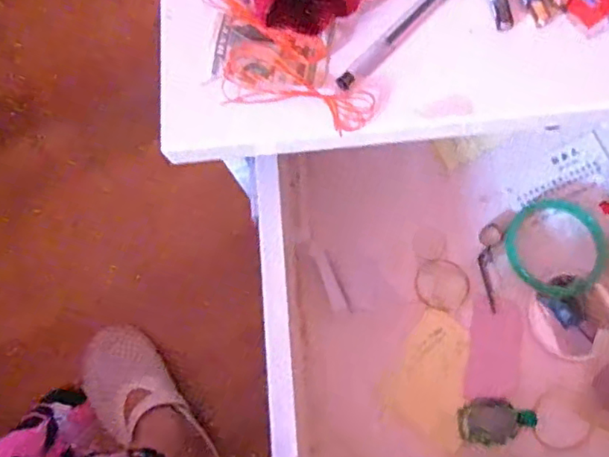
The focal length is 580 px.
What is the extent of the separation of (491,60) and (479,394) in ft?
0.794

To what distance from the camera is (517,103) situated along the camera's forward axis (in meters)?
0.311

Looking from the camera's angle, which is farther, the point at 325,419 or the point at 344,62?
the point at 325,419

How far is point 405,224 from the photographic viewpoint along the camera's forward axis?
0.459 metres

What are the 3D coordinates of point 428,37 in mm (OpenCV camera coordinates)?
(71, -109, 318)

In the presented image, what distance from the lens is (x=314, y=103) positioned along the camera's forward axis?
1.026 feet

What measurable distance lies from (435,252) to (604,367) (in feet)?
0.481

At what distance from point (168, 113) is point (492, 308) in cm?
27.8

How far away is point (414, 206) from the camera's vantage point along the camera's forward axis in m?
0.460

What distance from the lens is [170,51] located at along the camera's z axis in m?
0.331

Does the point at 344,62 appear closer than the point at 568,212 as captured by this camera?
Yes

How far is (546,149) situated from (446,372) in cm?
19.6

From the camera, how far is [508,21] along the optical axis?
315mm

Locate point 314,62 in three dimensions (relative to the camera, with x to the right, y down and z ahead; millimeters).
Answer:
(6, -94, 321)

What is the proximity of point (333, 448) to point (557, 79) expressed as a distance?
0.968 feet

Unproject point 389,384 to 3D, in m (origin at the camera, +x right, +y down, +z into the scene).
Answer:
(0.064, 0.115, 0.440)

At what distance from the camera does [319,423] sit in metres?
0.437

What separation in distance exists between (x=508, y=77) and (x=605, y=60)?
5.3 cm

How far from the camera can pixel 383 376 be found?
44.2cm

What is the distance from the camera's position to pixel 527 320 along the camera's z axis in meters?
0.436

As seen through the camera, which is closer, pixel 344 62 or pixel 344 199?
pixel 344 62
